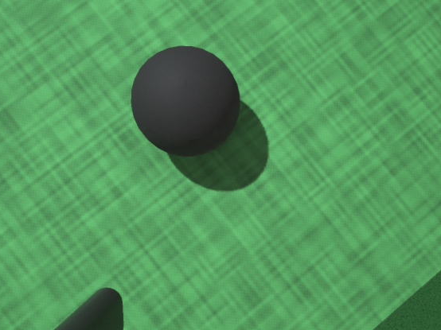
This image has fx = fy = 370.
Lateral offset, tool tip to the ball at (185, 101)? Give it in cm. Left by 4.6 centimetres
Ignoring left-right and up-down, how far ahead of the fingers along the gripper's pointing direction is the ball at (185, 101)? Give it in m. ~0.083 metres
